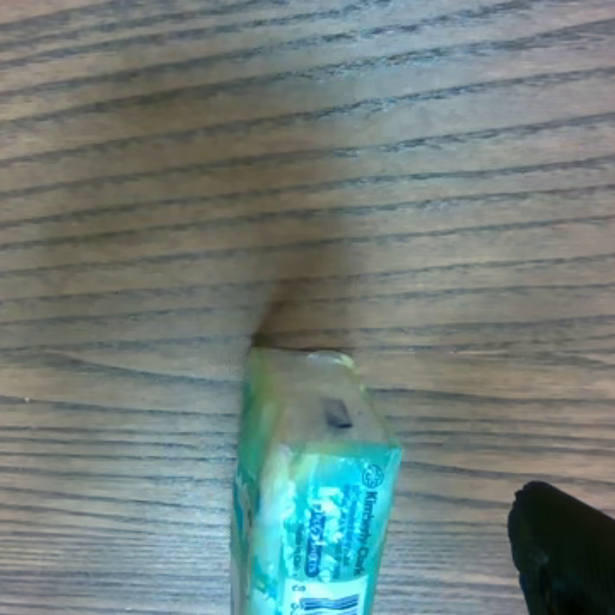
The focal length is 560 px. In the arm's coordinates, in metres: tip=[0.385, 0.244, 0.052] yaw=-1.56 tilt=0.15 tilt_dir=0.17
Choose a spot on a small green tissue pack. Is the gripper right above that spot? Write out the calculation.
Small green tissue pack: pixel (311, 496)
Where the gripper would land: (245, 499)
Error right in the image ≈ 0.011 m
Error up in the image ≈ 0.004 m
Image right, in the arm's axes = (cos(yaw), sin(yaw)) = (cos(-1.56), sin(-1.56)) = (0.011, -1.000)
Image up, in the arm's axes = (-sin(yaw), cos(yaw)) = (1.000, 0.011)
Move = error right * image right + error up * image up = 0.011 * (0.011, -1.000) + 0.004 * (1.000, 0.011) = (0.004, -0.011) m
New position = tip + move = (0.385, 0.244) + (0.004, -0.011) = (0.389, 0.233) m
Length of the move = sqrt(0.004^2 + (-0.011)^2) = 0.012 m
Lined up (within 0.02 m)? 0.012 < 0.02, so yes
